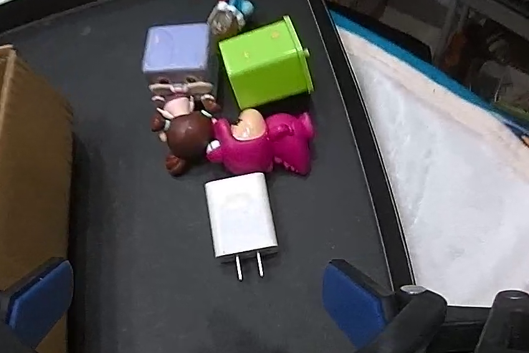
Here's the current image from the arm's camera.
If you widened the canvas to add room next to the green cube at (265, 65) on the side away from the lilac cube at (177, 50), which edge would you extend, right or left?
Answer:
Right
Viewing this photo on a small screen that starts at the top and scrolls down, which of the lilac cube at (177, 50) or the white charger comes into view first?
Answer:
The lilac cube
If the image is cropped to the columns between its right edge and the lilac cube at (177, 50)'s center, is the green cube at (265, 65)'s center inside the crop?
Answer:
Yes
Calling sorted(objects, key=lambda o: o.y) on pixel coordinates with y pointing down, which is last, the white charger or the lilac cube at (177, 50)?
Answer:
The white charger
